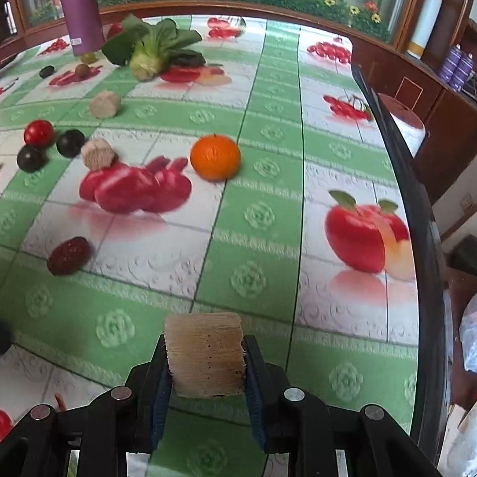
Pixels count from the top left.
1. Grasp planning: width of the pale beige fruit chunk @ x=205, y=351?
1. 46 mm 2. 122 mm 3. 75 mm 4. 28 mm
4. 28 mm
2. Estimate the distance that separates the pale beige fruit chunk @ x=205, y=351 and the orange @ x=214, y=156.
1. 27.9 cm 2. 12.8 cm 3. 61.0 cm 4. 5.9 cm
2. 12.8 cm
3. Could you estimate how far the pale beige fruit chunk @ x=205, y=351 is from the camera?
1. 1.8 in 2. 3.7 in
2. 3.7 in
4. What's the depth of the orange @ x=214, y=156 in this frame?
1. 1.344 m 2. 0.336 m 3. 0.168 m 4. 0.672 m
3. 0.168 m
